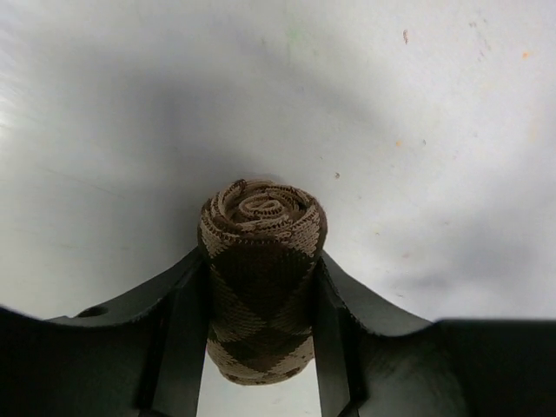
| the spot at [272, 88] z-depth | 146 millimetres |
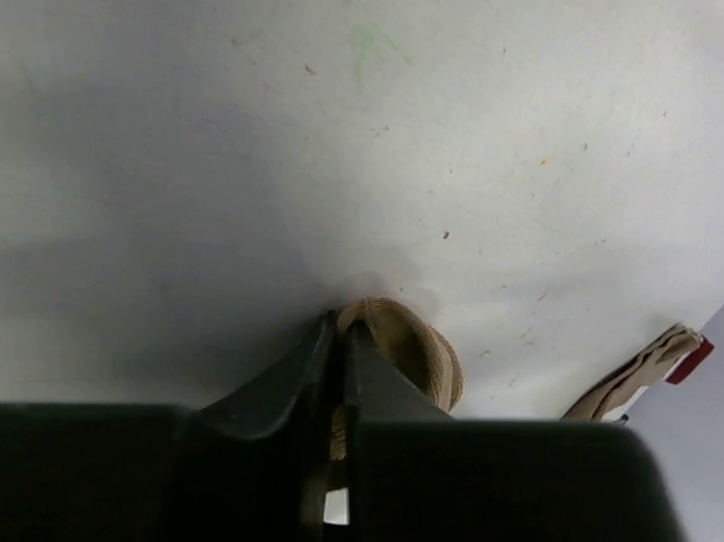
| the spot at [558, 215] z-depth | 196 millimetres |
